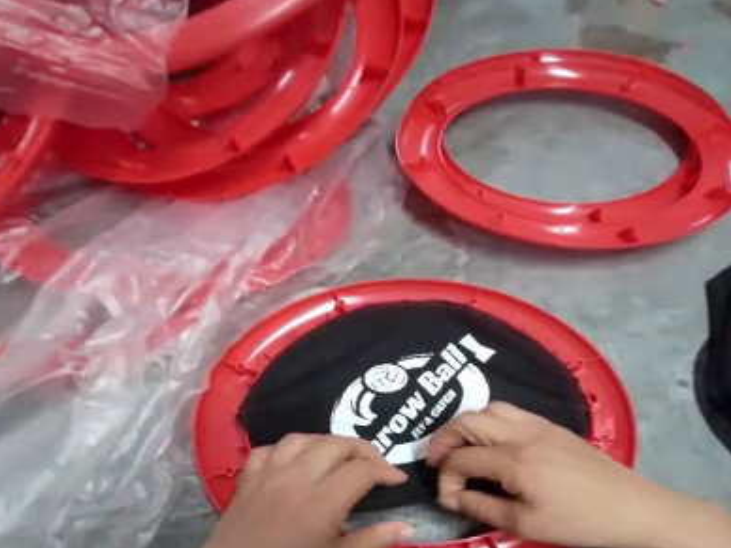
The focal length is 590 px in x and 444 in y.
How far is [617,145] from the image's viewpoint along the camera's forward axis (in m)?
0.61

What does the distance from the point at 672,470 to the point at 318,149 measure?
39.1cm

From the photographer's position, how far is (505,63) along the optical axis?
659mm

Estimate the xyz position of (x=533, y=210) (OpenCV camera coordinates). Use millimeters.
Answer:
(145, -65, 544)

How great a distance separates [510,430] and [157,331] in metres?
0.25

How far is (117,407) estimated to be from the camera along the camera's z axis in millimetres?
377

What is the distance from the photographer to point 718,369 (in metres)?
0.42

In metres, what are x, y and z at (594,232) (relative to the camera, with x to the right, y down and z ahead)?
(0.186, -0.039, 0.506)

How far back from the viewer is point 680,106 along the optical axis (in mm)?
609

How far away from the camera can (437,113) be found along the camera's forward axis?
23.31 inches

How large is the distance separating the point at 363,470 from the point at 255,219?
0.26m

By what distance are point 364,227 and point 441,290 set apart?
99 millimetres

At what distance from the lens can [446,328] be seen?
0.43m

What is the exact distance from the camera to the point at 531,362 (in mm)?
410

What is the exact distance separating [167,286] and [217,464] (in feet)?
0.54

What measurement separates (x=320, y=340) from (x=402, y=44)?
284 millimetres

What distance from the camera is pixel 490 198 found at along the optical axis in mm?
550

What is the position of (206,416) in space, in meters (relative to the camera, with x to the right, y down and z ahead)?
(-0.111, 0.132, 0.396)
